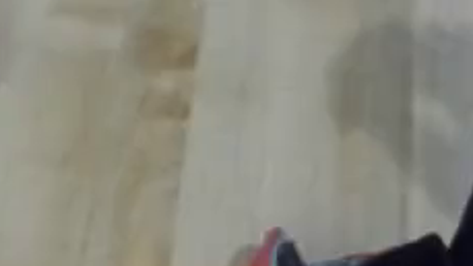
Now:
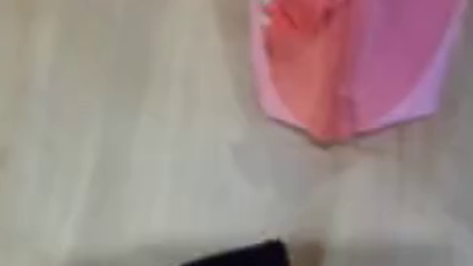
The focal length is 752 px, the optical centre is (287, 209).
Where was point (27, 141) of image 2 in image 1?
out of view
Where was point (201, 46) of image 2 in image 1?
out of view
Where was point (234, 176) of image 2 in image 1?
out of view
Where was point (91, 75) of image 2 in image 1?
out of view
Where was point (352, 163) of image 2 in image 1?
out of view
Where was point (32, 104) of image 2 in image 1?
out of view
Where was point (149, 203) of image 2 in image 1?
out of view
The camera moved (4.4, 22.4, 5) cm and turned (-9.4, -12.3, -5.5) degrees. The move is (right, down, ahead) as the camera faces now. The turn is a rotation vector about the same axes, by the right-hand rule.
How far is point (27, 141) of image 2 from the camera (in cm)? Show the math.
In image 1: out of view, so can't triangulate
Depth ≈ 33.1 cm
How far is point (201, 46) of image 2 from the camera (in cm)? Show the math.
In image 1: out of view, so can't triangulate
Depth ≈ 33.8 cm
